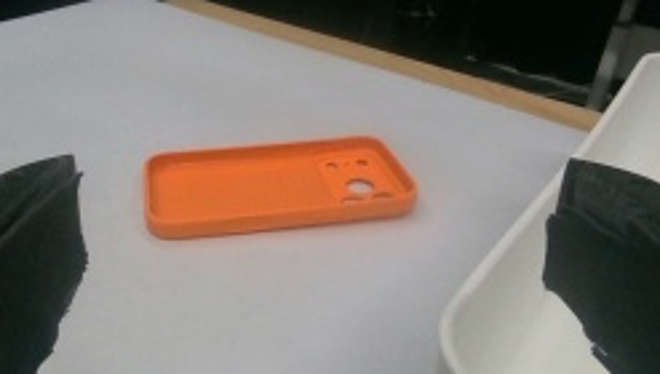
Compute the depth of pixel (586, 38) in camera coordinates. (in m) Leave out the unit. 2.094
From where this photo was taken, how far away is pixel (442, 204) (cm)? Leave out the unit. 35.2
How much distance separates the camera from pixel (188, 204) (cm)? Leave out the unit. 32.4
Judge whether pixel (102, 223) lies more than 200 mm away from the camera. yes
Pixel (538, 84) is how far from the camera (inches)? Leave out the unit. 86.1
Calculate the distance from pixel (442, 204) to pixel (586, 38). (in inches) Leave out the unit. 78.4
